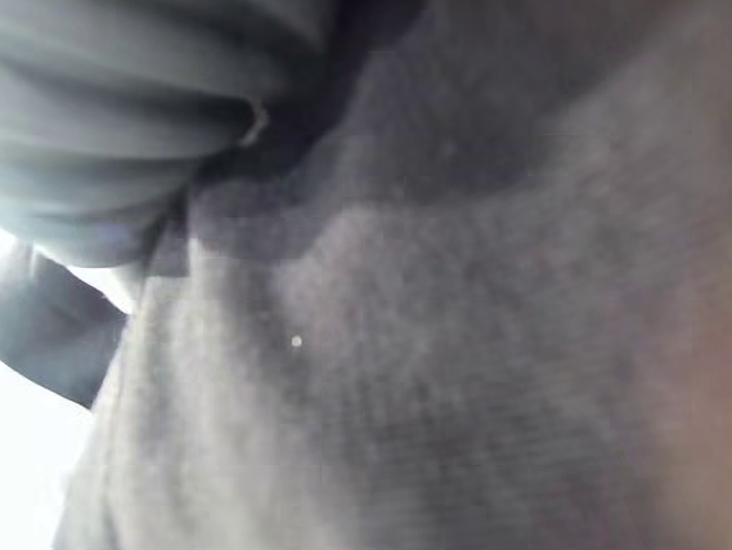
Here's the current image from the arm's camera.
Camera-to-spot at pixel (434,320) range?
From the lens, the spot at pixel (434,320) is about 3 in away.
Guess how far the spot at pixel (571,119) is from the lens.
The spot at pixel (571,119) sits 3 in from the camera.
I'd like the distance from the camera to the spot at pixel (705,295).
The depth of the spot at pixel (705,295) is 3 in.
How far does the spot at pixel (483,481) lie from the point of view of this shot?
From the viewpoint of this photo, the spot at pixel (483,481) is 3 in away.
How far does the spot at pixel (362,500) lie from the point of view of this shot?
The range from the camera to the spot at pixel (362,500) is 3 in.
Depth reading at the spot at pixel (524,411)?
The spot at pixel (524,411) has a depth from the camera of 3 in.
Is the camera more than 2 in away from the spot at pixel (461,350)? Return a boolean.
true
